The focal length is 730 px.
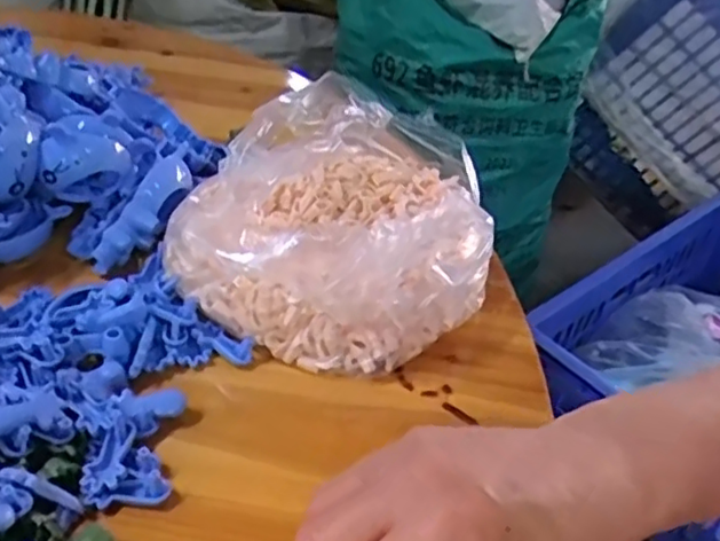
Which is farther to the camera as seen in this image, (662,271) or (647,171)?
(647,171)

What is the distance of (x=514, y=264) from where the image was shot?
124.5cm

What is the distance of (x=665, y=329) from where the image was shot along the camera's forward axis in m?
1.123

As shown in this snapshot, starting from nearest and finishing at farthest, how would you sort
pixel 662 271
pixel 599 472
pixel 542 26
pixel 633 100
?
pixel 599 472
pixel 542 26
pixel 662 271
pixel 633 100

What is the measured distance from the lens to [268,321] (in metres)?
0.409

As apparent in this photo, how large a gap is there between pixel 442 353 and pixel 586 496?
20.2 cm

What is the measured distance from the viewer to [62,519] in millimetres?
329

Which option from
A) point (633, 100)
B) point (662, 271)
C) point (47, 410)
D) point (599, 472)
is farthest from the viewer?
point (633, 100)

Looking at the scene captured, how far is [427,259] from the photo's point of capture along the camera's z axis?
1.457ft

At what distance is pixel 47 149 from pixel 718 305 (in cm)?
112.8

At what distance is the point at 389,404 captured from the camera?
15.84 inches

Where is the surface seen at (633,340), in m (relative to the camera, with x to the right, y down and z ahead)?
(0.417, 0.107, 1.108)

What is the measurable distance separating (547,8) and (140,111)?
68.2cm

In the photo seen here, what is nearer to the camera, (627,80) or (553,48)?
(553,48)

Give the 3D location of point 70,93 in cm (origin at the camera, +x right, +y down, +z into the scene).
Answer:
(-20.8, -12.7, 52.1)

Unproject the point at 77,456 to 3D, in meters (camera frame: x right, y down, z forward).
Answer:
(-0.136, 0.090, 0.351)

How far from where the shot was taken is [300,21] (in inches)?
49.79

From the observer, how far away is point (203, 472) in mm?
361

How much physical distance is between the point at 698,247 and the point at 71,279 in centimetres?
112.3

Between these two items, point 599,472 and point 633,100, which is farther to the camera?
point 633,100

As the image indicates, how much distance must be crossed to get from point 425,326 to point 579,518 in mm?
197

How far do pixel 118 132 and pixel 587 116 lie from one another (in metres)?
1.155

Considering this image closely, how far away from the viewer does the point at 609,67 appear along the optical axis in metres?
1.445
